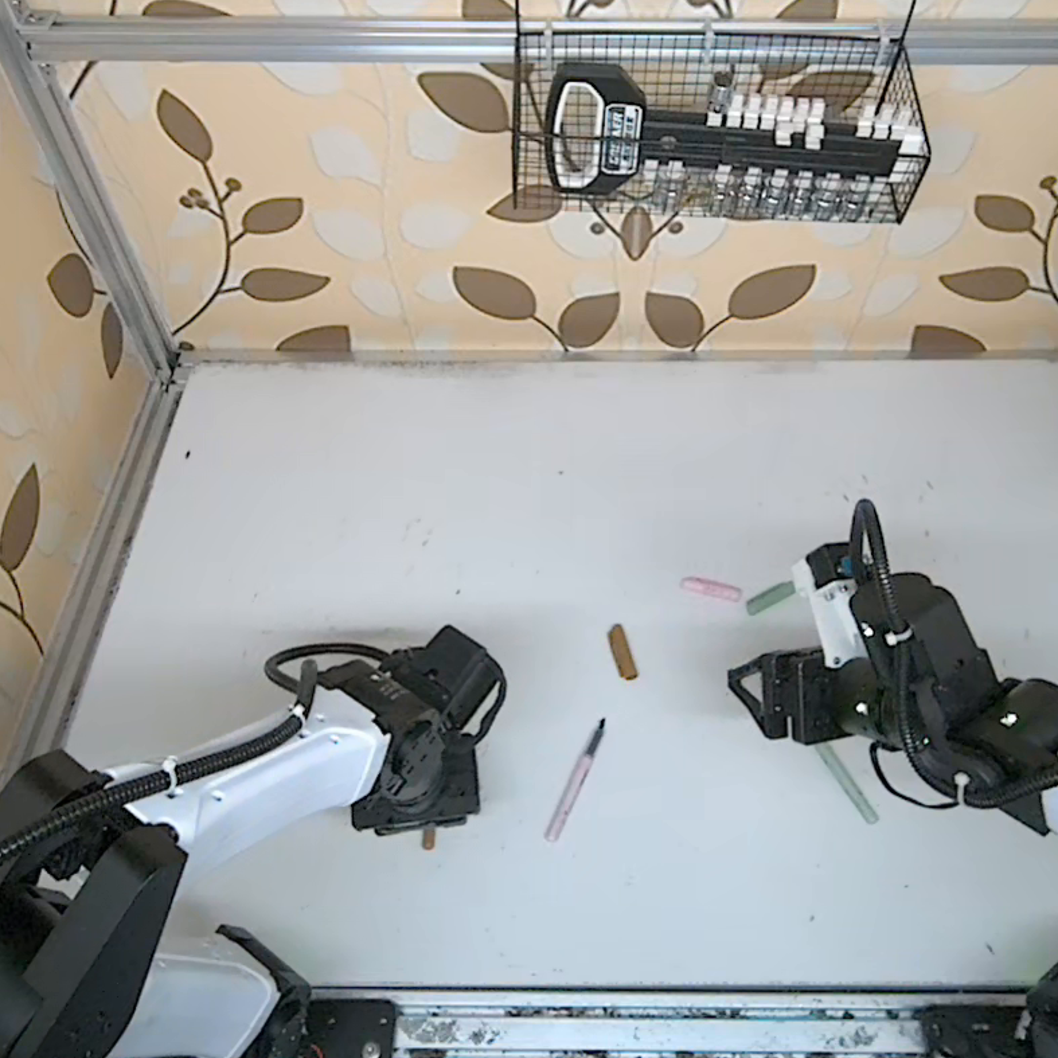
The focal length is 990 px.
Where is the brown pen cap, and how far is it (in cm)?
(625, 660), 95.7 cm
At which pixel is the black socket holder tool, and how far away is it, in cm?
(736, 155), 85.5 cm
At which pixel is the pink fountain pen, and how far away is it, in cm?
(574, 788), 88.3 cm
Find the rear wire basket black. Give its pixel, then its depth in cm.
(636, 101), 83.0 cm
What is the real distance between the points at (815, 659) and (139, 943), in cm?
48.3
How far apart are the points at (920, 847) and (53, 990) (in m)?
0.684
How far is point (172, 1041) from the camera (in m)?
0.560
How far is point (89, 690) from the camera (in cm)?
95.9
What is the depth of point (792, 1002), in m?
0.781
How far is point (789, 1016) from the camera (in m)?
0.779
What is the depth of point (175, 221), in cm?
111.6
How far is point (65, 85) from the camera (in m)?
0.992
